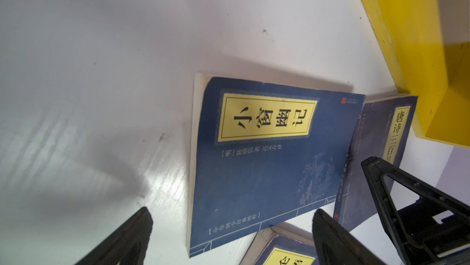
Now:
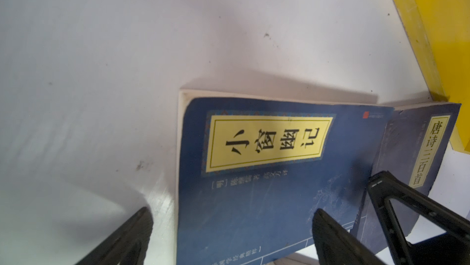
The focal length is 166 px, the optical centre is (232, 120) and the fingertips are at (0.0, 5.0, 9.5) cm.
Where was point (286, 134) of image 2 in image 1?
[280, 113]
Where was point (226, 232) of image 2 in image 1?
[231, 196]
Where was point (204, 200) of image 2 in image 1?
[215, 166]
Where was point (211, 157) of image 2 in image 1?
[222, 129]
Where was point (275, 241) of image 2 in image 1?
[271, 209]
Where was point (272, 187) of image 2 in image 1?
[269, 159]
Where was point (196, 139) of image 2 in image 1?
[211, 112]
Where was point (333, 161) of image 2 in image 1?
[318, 140]
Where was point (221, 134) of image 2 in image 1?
[230, 110]
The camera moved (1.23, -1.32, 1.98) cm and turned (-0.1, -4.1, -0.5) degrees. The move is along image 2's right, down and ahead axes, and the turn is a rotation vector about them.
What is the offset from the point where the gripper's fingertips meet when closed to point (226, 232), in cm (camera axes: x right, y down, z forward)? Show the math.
Same point in image 1: (231, 196)
Lens distortion: small
With the camera's turn undone = (231, 196) rotated by (0.1, 4.1, 0.5) degrees = (242, 196)
Shift in y = 196 - 232 = -36 px
Pixels from centre = 196 - 120 = 76 px
Depth = (focal length * move down - pixels from centre * move ahead) / shift = (166 * (-1.32) - 76 * 1.98) / (-36) = (-219.12 - 150.48) / (-36) = -369.6 / (-36) = 10.3 cm
Right of the camera ≈ -0.3 cm
Down from the camera ≈ 6.6 cm
Offset = (right, down, depth) - fingertips = (-0.3, 6.6, 10.3) - (0.0, 5.0, 9.5) = (-0.3, 1.6, 0.8) cm
If I closed now, would that point be between the fingertips? maybe
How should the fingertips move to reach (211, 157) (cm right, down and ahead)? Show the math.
Same point in image 1: (222, 129)
Lens distortion: small
With the camera's turn undone = (222, 129) rotated by (0.1, 4.1, 0.5) degrees = (234, 129)
Shift in y = 129 - 157 = -28 px
Pixels from centre = 129 - 120 = 9 px
Depth = (focal length * move down - pixels from centre * move ahead) / shift = (166 * (-1.32) - 9 * 1.98) / (-28) = (-219.12 - 17.82) / (-28) = -236.94 / (-28) = 8.5 cm
Right of the camera = (x - centre x) * depth / focal length = (211 - 232) * 8.5 / 166 = -1.1 cm
Down from the camera = (y - centre y) * depth / focal length = (157 - 120) * 8.5 / 166 = 1.9 cm
Offset = (right, down, depth) - fingertips = (-1.1, 1.9, 8.5) - (0.0, 5.0, 9.5) = (-1.1, -3.1, -1.0) cm
If I closed now, would that point be between the fingertips? no
